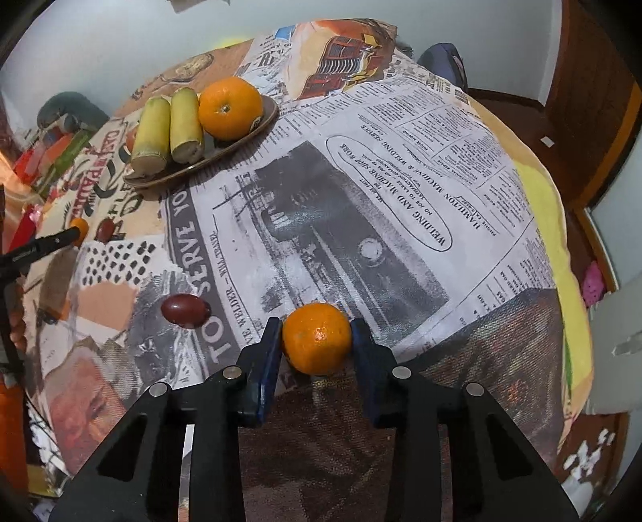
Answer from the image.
Which object, the plate near [264, 120] or the oval plum near [185, 309], has more distance to the camera? Between the plate near [264, 120] and the oval plum near [185, 309], the one lying at greater depth is the plate.
Which object, the large orange near [229, 108] or the newspaper-print cloth near [401, 180], has more distance to the camera? Between the large orange near [229, 108] and the newspaper-print cloth near [401, 180], the one lying at greater depth is the large orange.
Which object, the spot at pixel [344, 237] or the spot at pixel [339, 173], has more distance to the camera? Between the spot at pixel [344, 237] and the spot at pixel [339, 173], the one lying at greater depth is the spot at pixel [339, 173].
Which object, the spot at pixel [380, 168] or the spot at pixel [458, 316], has more distance to the camera? Between the spot at pixel [380, 168] and the spot at pixel [458, 316], the one lying at greater depth is the spot at pixel [380, 168].
Which object, the spot at pixel [407, 300] or the spot at pixel [485, 435], has more distance to the camera? Between the spot at pixel [407, 300] and the spot at pixel [485, 435], the one lying at greater depth is the spot at pixel [407, 300].
